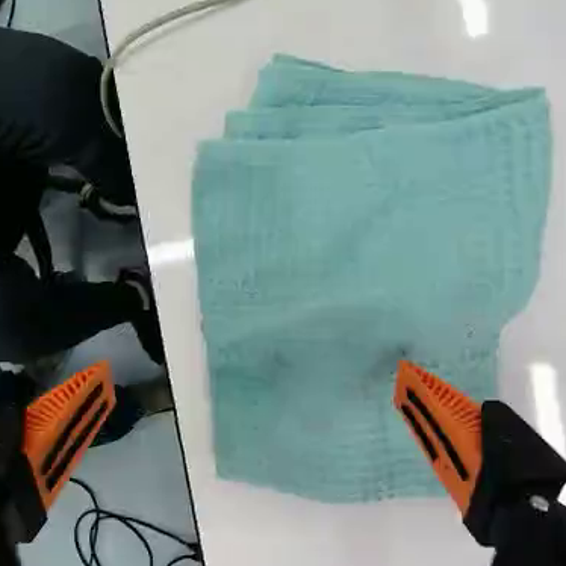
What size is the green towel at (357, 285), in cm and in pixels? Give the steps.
Actual span ≈ 24.7 cm
Opposite edges: (329, 501), (385, 73)
Apparent span = √((385 − 329)² + (501 − 73)²) = 432 px
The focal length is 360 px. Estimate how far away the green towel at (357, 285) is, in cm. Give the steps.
Distance = focal length × actual span ÷ apparent span = 360 × 24.7 ÷ 432 = 20.6 cm
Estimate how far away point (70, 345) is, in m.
0.664
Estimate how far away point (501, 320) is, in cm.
19.2
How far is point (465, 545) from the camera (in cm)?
20.9
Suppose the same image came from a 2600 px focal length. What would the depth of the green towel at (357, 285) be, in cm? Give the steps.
Distance = focal length × actual span ÷ apparent span = 2600 × 24.7 ÷ 432 = 148.7 cm
